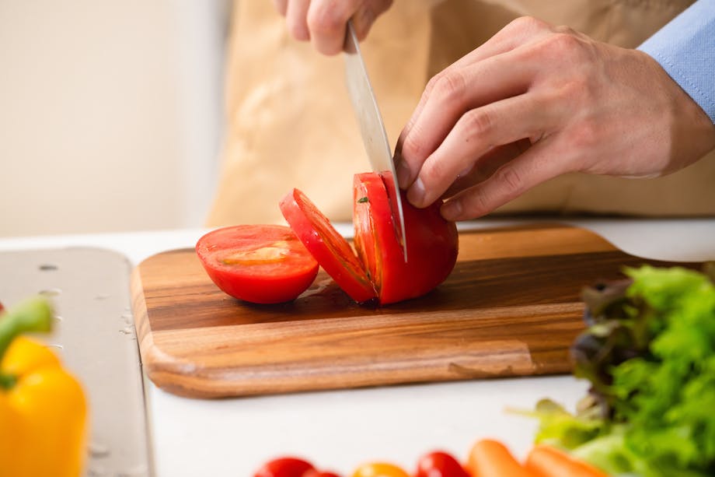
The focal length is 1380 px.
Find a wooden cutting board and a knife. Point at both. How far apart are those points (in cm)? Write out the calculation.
Wooden cutting board: at (380, 341), depth ≈ 70.4 cm
Knife: at (372, 125), depth ≈ 77.3 cm
Offset across the image ≈ 11.6 cm
Depth offset = 77.3 - 70.4 = 6.9 cm
Distance = √(offset across the image² + depth offset²) = √(11.6² + 6.9²) = 13.5 cm
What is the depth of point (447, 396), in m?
0.677
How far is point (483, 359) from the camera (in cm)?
69.5
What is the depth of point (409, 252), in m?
0.750
